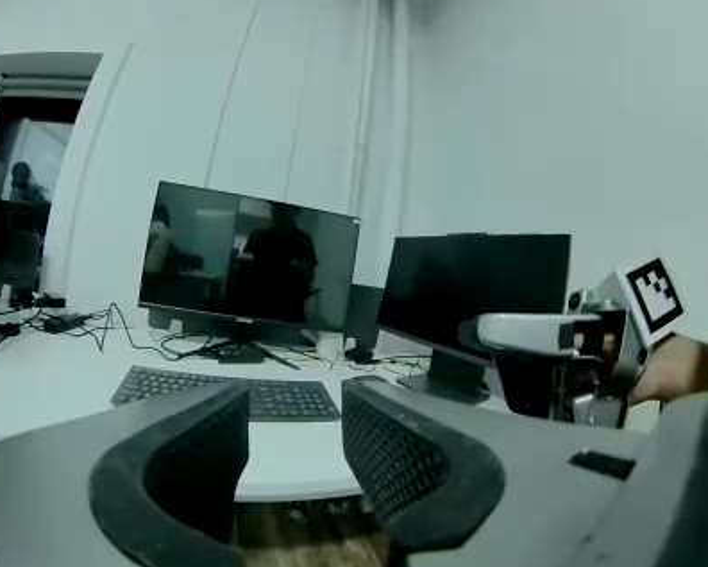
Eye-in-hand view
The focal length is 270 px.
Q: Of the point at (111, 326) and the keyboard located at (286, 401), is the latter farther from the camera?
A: No
